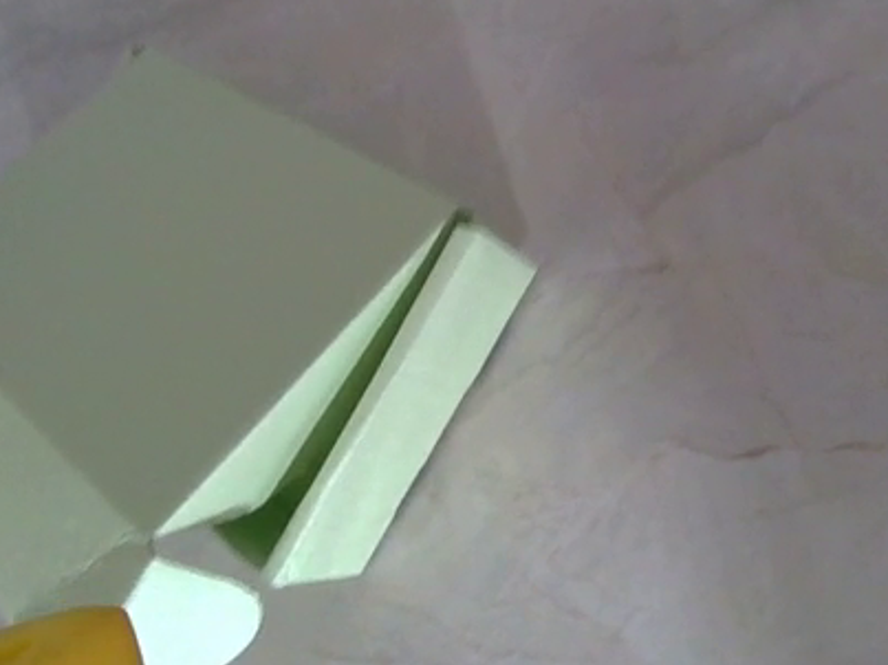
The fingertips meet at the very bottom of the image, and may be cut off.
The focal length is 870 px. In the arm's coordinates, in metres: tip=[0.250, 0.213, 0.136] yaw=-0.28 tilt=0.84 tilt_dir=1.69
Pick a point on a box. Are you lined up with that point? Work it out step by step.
Box: pixel (150, 300)
Where the gripper would land if lowered vertically: (742, 614)
Gap right in the picture: about -0.128 m
Gap up in the picture: about 0.077 m
Picture right, in the arm's axes = (cos(yaw), sin(yaw)) = (cos(-0.28), sin(-0.28)) = (0.961, -0.276)
Picture up, in the arm's axes = (-sin(yaw), cos(yaw)) = (0.276, 0.961)
Move = gap right * picture right + gap up * picture up = -0.128 * (0.961, -0.276) + 0.077 * (0.276, 0.961) = (-0.102, 0.109) m
Target = tip + move = (0.250, 0.213) + (-0.102, 0.109) = (0.148, 0.322) m
Length of the move = sqrt((-0.102)^2 + 0.109^2) = 0.149 m
Lined up (within 0.02 m)? 0.149 >= 0.02, so no
